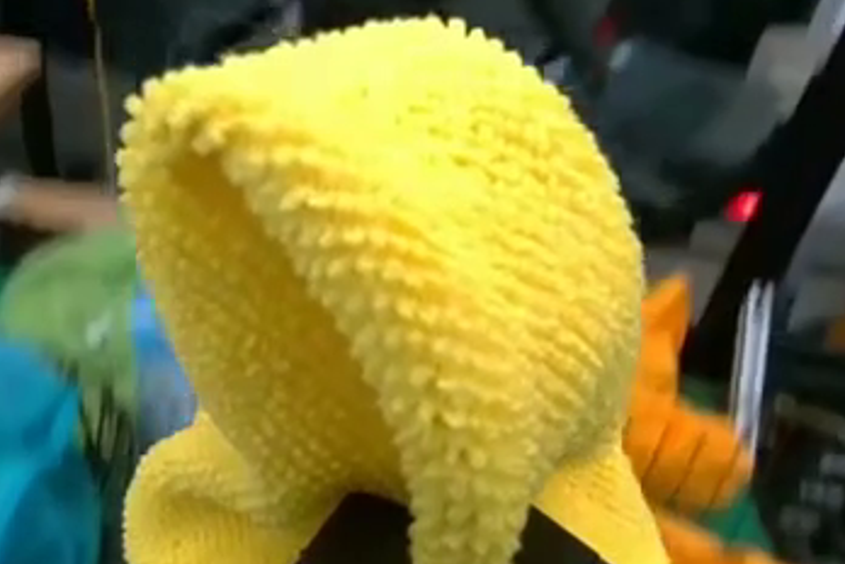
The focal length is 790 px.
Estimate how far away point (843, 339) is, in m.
1.340
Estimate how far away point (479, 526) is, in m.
0.076
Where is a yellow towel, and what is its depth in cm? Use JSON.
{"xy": [382, 224], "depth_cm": 7.6}
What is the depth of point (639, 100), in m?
1.151
